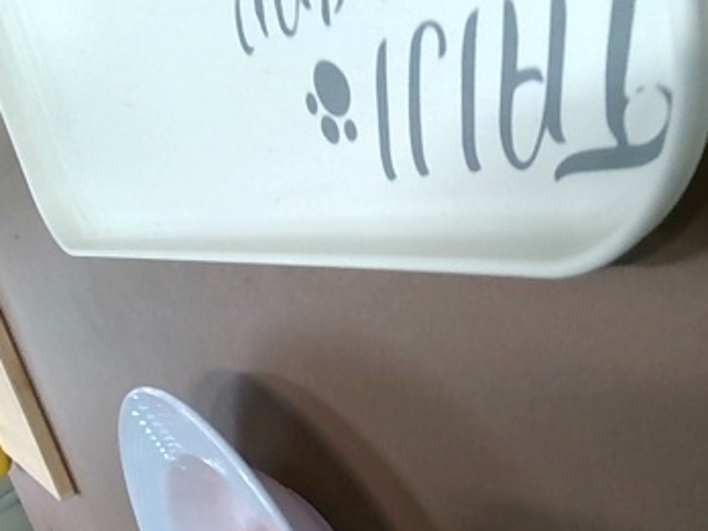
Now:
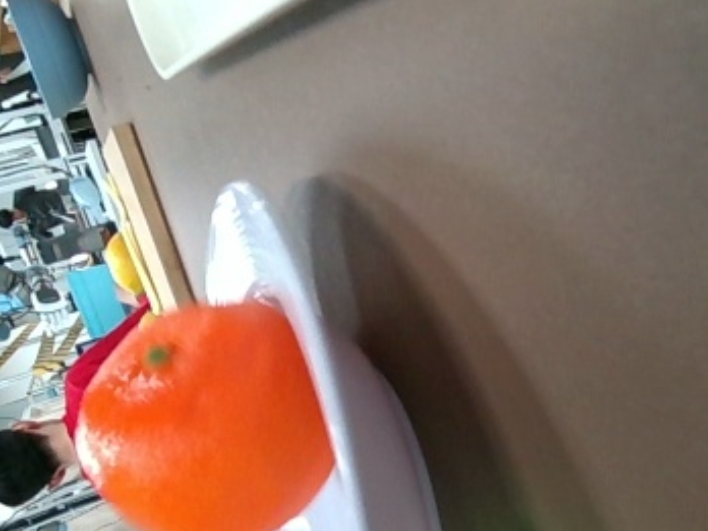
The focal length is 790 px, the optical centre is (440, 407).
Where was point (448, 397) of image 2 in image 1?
[351, 502]
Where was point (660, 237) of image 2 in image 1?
[490, 419]
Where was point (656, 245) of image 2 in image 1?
[488, 423]
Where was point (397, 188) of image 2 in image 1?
[310, 367]
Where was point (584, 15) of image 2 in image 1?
[442, 310]
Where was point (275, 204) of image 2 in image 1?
[181, 356]
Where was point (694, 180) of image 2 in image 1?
[505, 396]
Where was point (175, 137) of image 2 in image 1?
[49, 281]
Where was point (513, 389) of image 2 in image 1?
[403, 496]
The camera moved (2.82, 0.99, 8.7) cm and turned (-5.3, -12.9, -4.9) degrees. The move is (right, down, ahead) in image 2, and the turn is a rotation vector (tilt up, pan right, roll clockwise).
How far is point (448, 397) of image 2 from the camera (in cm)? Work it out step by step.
In image 1: (351, 502)
Lens distortion: small
With the camera's turn undone = (351, 502) rotated by (5.3, 12.9, 4.9) degrees = (525, 428)
Shift in x = 525 - 448 = 77 px
Pixels from centre = 525 - 440 = 85 px
Depth = (focal length * move right - pixels from centre * move ahead) / shift = (790 * 2.82 - 85 * 8.7) / 77 = (2227.8 - 739.5) / 77 = 1488.3 / 77 = 19.3 cm
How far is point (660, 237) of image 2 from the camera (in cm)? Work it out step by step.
In image 1: (490, 419)
Lens distortion: small
With the camera's turn undone = (490, 419) rotated by (5.3, 12.9, 4.9) degrees = (677, 357)
Shift in y = 357 - 237 = 120 px
Pixels from centre = 357 - 407 = -50 px
Depth = (focal length * move down - pixels from centre * move ahead) / shift = (790 * 0.99 - (-50) * 8.7) / 120 = (782.1 - (-435)) / 120 = 1217.1 / 120 = 10.1 cm
